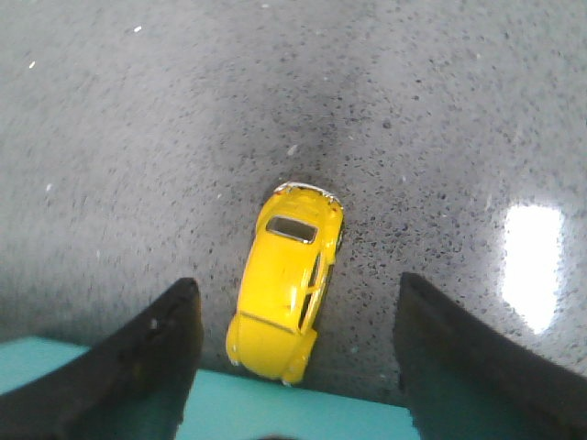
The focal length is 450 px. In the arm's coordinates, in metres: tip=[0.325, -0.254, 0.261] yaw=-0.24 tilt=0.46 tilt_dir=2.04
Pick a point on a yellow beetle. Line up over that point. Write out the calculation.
Yellow beetle: pixel (271, 336)
Spot straight below the gripper: (363, 260)
Error right in the image ≈ -0.039 m
Error up in the image ≈ -0.037 m
Image right, in the arm's axes = (cos(yaw), sin(yaw)) = (cos(-0.24), sin(-0.24)) = (0.971, -0.238)
Image up, in the arm's axes = (-sin(yaw), cos(yaw)) = (0.238, 0.971)
Move = error right × image right + error up × image up = -0.039 × (0.971, -0.238) + (-0.037) × (0.238, 0.971) = (-0.047, -0.027) m
Target = tip + move = (0.325, -0.254) + (-0.047, -0.027) = (0.278, -0.281) m
Length of the move = √((-0.047)² + (-0.027)²) = 0.054 m
Already lined up (within 0.02 m)? 0.054 ≥ 0.02, so no
